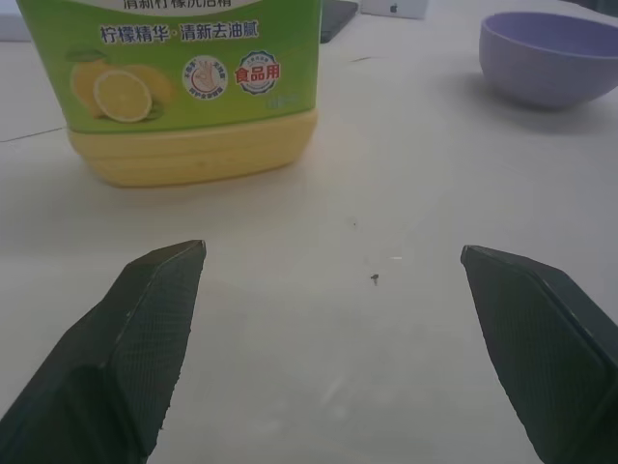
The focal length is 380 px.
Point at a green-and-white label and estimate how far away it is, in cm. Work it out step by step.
Pixel: (183, 60)
Opposite edges: (45, 66), (317, 66)
Apparent size = 317 − 45 = 272 px
True size ≈ 12.7 cm
Distance from the camera = focal length × true size ÷ apparent size = 380 × 12.7 ÷ 272 = 17.7 cm
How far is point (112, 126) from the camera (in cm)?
19.1
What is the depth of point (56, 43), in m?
0.16
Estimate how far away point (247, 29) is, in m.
0.17
